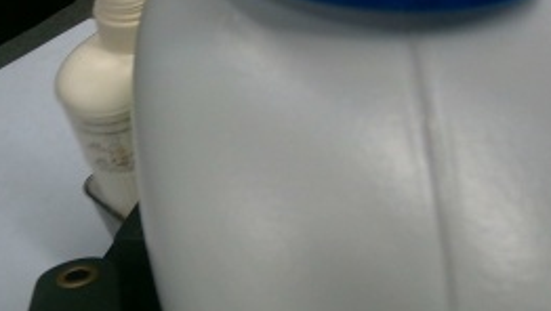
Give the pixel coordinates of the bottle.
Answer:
[396, 196]

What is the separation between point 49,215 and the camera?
392 millimetres

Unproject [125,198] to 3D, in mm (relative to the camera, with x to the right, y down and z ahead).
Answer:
(-97, 28, 296)

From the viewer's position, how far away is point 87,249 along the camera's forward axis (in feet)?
1.222

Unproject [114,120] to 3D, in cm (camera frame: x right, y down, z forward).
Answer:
(-8.4, -1.8, 24.0)

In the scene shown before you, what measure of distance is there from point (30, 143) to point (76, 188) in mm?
78

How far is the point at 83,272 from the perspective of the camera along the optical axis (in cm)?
7.8

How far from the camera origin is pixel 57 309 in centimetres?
6.9

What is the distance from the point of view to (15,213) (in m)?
0.393

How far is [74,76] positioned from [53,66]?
320 millimetres

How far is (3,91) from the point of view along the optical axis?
0.489 meters

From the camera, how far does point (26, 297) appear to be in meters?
0.345

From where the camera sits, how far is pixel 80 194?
0.406 meters
